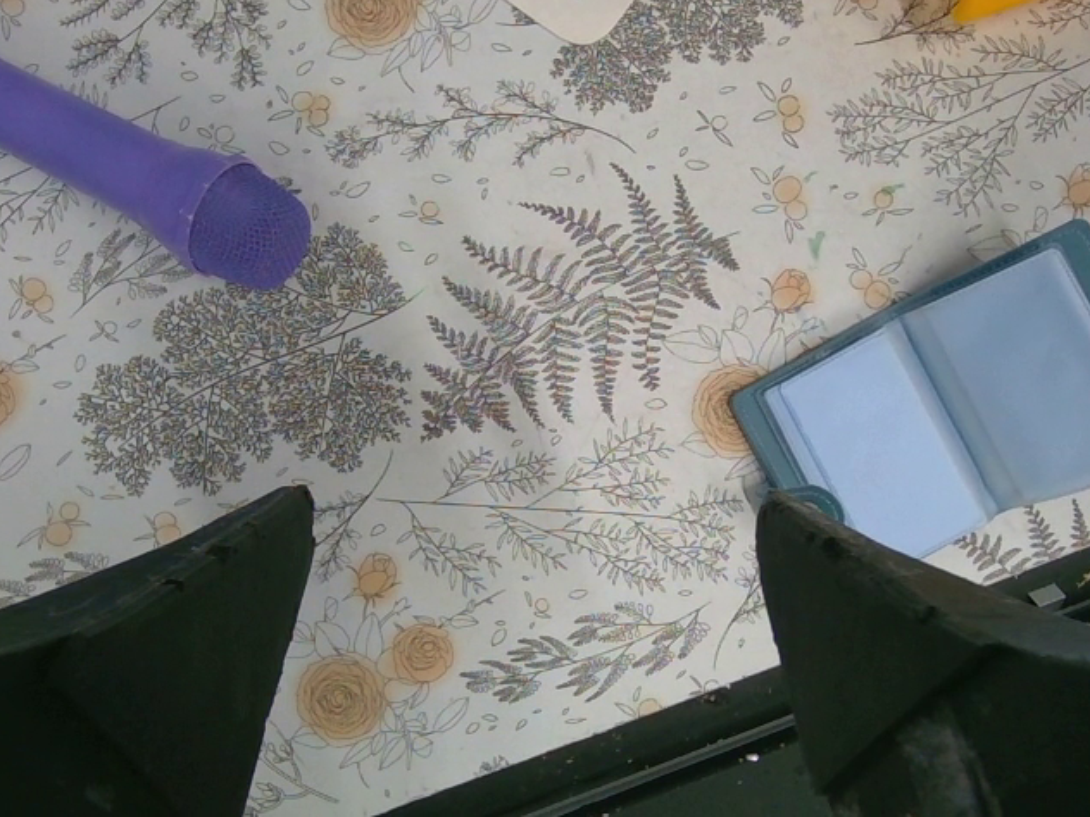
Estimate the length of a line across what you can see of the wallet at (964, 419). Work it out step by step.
Real size ≈ 10.0 cm
Endpoints: (907, 298), (1006, 508)
Apparent size = √((1006 − 907)² + (508 − 298)²) = 232 px
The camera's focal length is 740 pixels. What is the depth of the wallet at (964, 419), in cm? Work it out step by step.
Depth = focal length × real size ÷ apparent size = 740 × 10.0 ÷ 232 = 31.9 cm
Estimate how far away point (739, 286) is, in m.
0.32
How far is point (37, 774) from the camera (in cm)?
6.8
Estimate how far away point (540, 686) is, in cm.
32.5
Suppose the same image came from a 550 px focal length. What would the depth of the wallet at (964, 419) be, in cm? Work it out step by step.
Depth = focal length × real size ÷ apparent size = 550 × 10.0 ÷ 232 = 23.7 cm
